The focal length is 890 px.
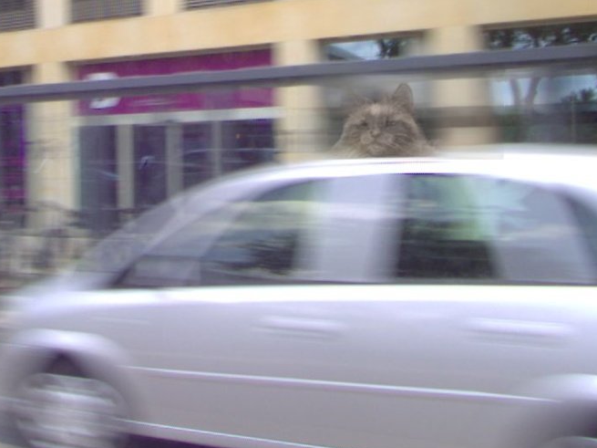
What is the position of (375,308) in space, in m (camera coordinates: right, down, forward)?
(0.32, 0.35, 4.05)

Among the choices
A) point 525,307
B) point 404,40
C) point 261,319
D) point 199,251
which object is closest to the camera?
point 525,307

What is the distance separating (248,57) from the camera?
655 inches

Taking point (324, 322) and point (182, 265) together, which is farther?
point (182, 265)

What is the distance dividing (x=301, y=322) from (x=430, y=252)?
115cm

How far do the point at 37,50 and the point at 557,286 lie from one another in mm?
15931

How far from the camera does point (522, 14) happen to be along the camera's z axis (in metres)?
14.6

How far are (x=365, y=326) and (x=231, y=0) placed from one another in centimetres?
1350

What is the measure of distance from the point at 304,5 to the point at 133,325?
12101 mm

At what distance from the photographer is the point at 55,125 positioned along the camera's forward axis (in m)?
18.0

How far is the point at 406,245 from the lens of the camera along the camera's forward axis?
15.3 feet

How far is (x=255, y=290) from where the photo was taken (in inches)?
168

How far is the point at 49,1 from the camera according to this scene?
17.9 meters

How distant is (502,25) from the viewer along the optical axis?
582 inches

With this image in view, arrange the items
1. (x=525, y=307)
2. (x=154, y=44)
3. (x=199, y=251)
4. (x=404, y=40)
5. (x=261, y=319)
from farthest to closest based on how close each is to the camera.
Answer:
(x=154, y=44) > (x=404, y=40) > (x=199, y=251) > (x=261, y=319) > (x=525, y=307)

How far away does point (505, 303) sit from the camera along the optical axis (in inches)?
153

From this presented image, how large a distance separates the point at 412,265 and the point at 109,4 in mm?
14850

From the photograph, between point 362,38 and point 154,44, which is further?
point 154,44

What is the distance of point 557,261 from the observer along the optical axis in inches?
154

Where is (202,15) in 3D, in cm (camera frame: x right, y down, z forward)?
(-178, -375, 1654)

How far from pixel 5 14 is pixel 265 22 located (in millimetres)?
7858

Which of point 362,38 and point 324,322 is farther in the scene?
point 362,38

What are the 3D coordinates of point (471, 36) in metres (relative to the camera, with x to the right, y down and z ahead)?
(2.68, -2.88, 14.86)
